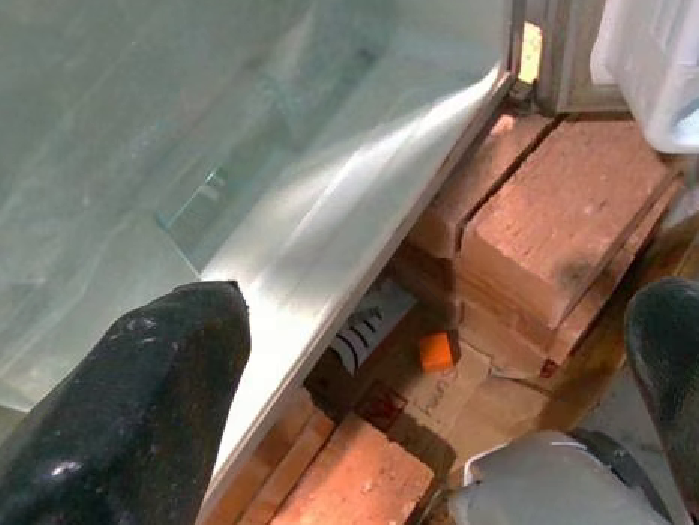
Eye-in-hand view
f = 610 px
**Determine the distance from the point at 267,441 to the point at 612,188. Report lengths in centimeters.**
That's roughly 29.3 centimeters.

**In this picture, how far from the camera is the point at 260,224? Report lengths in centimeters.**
38.1 centimeters from the camera.

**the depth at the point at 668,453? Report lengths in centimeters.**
That's 8.7 centimeters.

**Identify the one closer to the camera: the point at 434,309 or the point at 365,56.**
The point at 365,56 is closer to the camera.

